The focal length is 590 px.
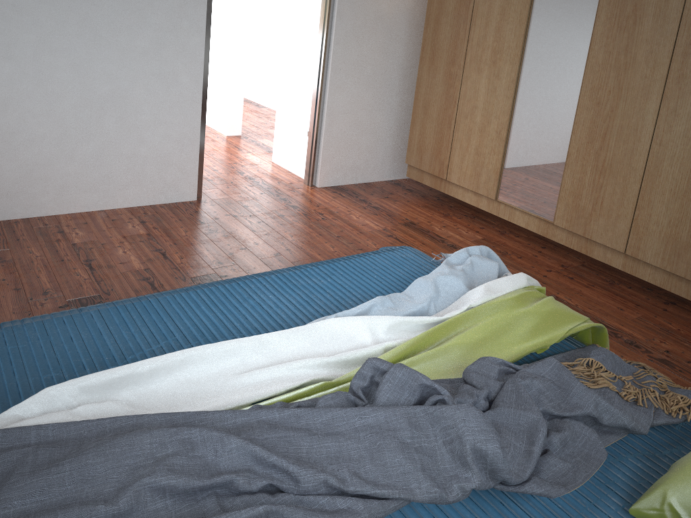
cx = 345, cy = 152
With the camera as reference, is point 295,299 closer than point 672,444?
No

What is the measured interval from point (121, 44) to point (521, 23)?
7.66 feet

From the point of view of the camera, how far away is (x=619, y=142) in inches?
121

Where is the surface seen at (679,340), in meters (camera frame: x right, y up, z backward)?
(1.54, -0.87, -2.71)

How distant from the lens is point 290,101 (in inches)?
183

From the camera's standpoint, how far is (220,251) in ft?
10.2

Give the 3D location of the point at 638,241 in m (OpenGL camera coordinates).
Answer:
(1.51, -0.46, -3.03)

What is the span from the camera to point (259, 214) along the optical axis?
3.69 meters

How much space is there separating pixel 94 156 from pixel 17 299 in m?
1.11

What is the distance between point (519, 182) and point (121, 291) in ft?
7.70

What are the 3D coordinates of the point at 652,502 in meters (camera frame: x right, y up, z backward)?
(0.66, -0.75, -1.25)

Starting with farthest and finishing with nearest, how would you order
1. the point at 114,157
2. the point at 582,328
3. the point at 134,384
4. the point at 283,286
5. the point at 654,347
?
1. the point at 114,157
2. the point at 654,347
3. the point at 283,286
4. the point at 582,328
5. the point at 134,384

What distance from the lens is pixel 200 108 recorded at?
12.1 ft

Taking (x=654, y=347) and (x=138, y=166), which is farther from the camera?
(x=138, y=166)

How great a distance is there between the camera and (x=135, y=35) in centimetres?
333

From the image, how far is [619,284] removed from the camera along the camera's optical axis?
3250 millimetres

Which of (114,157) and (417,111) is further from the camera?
(417,111)

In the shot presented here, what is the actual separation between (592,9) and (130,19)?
2.54 meters

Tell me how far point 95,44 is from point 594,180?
2.83 meters

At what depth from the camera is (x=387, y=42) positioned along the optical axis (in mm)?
4402

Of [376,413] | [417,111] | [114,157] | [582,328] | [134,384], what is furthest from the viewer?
[417,111]

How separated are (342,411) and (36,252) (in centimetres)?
217

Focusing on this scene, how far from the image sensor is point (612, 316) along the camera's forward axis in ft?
9.42
